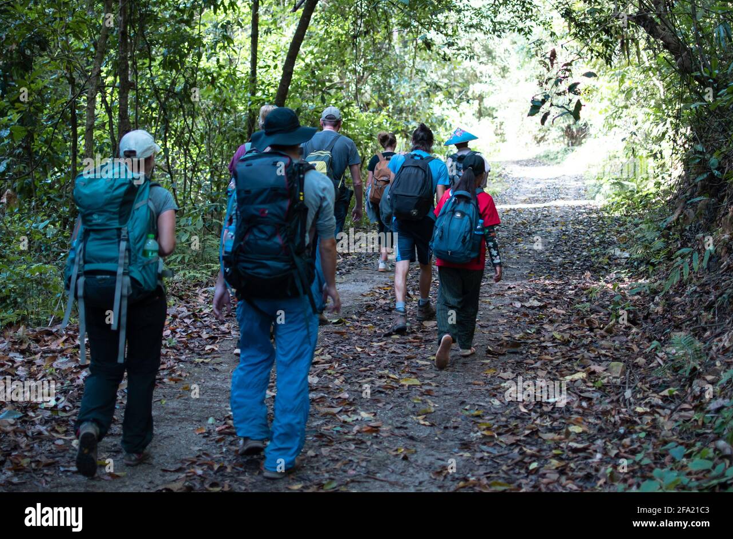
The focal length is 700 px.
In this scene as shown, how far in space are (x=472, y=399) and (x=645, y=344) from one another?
196 centimetres

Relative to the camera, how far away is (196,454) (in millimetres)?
4906

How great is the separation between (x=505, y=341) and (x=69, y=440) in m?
4.49

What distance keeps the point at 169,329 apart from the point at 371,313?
259cm

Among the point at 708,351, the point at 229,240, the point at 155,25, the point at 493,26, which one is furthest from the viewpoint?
the point at 493,26

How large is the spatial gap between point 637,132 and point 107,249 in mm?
17852

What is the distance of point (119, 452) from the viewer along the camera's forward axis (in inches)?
191

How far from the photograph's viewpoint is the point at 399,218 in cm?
783

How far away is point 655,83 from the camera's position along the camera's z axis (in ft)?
53.4

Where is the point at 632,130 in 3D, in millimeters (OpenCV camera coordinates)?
(7460, -3902, 19528)

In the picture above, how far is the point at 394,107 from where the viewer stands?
20.6 meters

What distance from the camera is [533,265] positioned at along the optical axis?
12.0 meters

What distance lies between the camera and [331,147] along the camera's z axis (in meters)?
8.00

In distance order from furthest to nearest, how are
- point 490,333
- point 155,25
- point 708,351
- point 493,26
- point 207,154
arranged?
1. point 493,26
2. point 207,154
3. point 155,25
4. point 490,333
5. point 708,351

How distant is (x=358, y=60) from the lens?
17.4 metres

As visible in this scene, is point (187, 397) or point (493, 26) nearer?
point (187, 397)

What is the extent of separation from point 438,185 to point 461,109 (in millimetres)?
20686

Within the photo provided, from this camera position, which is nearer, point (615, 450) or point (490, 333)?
point (615, 450)

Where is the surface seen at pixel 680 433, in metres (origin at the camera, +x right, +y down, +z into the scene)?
(2.13, 1.11, 4.72)

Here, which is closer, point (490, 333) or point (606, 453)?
point (606, 453)

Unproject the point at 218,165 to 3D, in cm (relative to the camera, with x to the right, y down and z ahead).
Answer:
(-281, -198, 1321)

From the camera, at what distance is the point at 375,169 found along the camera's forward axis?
10.9m

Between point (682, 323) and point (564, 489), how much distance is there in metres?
3.07
